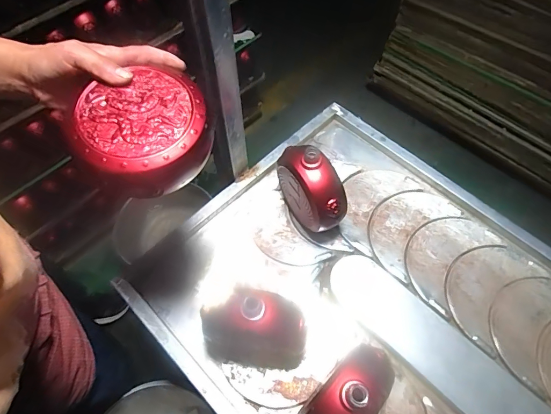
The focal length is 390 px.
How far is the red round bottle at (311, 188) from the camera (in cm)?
62.4
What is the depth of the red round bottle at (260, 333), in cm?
50.3
